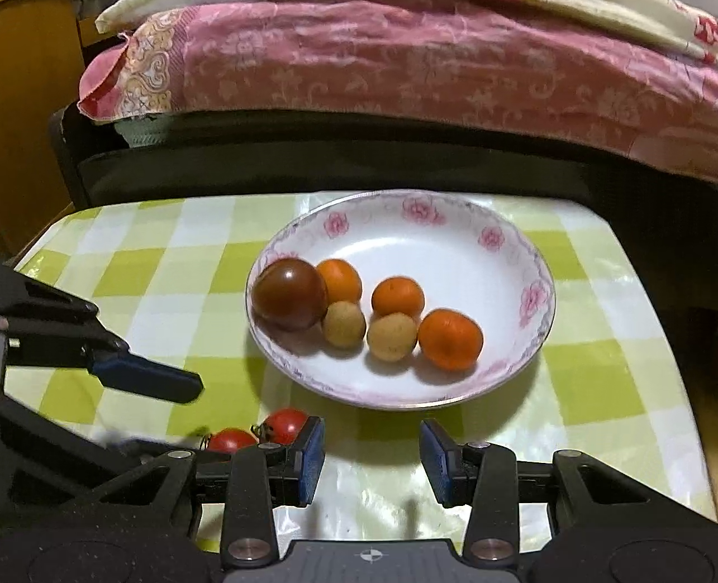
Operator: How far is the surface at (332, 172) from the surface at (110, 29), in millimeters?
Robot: 336
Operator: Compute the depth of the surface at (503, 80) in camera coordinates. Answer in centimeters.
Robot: 28.9
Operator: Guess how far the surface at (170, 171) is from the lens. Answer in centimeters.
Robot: 37.2
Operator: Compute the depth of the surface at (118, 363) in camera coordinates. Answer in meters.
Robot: 0.157
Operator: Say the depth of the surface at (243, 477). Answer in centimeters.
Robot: 8.0
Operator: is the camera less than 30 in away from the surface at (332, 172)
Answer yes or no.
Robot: yes
